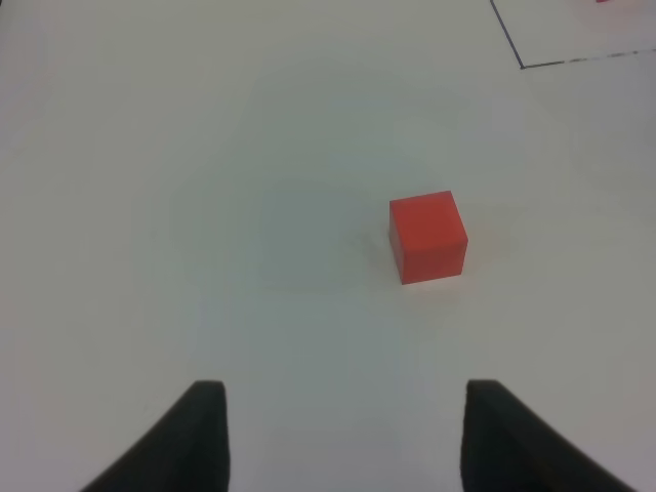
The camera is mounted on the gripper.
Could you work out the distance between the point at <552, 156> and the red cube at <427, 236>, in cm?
About 14.7 centimeters, straight-line.
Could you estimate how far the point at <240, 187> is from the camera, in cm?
About 44.6 centimeters from the camera.
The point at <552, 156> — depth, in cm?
45.0 centimeters, roughly.
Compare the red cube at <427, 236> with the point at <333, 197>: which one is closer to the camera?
The red cube at <427, 236> sits closer.
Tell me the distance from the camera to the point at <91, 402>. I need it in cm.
Its depth is about 35.5 centimeters.
